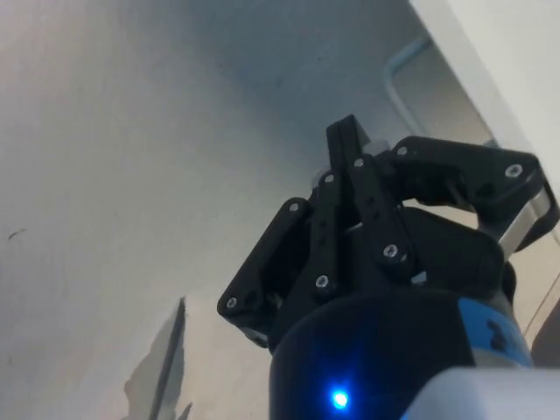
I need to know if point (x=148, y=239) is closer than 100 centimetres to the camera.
yes
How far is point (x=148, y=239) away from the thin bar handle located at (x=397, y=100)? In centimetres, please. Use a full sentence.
The 3D distance between point (x=148, y=239) and the thin bar handle located at (x=397, y=100) comes to 25.4 centimetres.
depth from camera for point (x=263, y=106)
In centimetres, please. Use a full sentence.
The estimated depth of point (x=263, y=106) from the camera is 45.1 centimetres.
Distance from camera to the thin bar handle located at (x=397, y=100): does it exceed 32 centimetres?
yes
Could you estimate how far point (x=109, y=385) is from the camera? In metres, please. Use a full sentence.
The camera sees point (x=109, y=385) at a depth of 0.520 metres.
